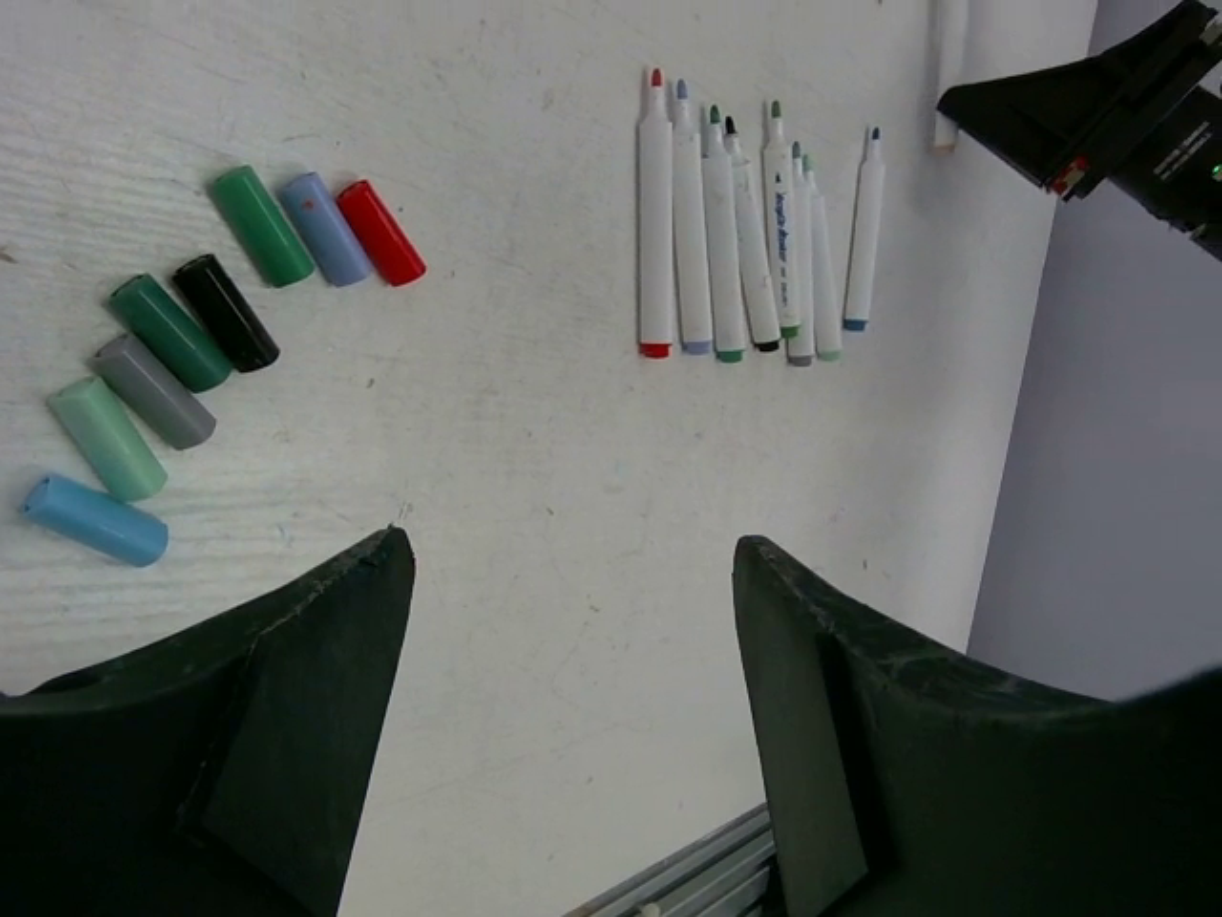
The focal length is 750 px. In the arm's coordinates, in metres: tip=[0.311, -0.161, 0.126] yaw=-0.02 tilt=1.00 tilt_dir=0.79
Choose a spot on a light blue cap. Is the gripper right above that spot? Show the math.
Light blue cap: at (62, 505)
Where the gripper would land: (307, 463)
Gap right in the image ≈ -0.063 m
Gap up in the image ≈ 0.002 m
Image right, in the arm's axes = (cos(yaw), sin(yaw)) = (cos(-0.02), sin(-0.02)) = (1.000, -0.020)
Image up, in the arm's axes = (-sin(yaw), cos(yaw)) = (0.020, 1.000)
Move = gap right · image right + gap up · image up = -0.063 · (1.000, -0.020) + 0.002 · (0.020, 1.000) = (-0.063, 0.003) m
Goal = tip + move = (0.311, -0.161) + (-0.063, 0.003) = (0.248, -0.158) m
Length of the move = √((-0.063)² + 0.003²) = 0.063 m
Lined up (within 0.02 m)? 0.063 ≥ 0.02, so no
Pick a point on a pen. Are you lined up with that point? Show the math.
Pen: at (753, 249)
Where the gripper would land: (307, 463)
Gap right in the image ≈ 0.215 m
Gap up in the image ≈ 0.069 m
Image right, in the arm's axes = (cos(yaw), sin(yaw)) = (cos(-0.02), sin(-0.02)) = (1.000, -0.020)
Image up, in the arm's axes = (-sin(yaw), cos(yaw)) = (0.020, 1.000)
Move = gap right · image right + gap up · image up = 0.215 · (1.000, -0.020) + 0.069 · (0.020, 1.000) = (0.216, 0.065) m
Goal = tip + move = (0.311, -0.161) + (0.216, 0.065) = (0.527, -0.096) m
Length of the move = √(0.216² + 0.065²) = 0.226 m
Lined up (within 0.02 m)? 0.226 ≥ 0.02, so no
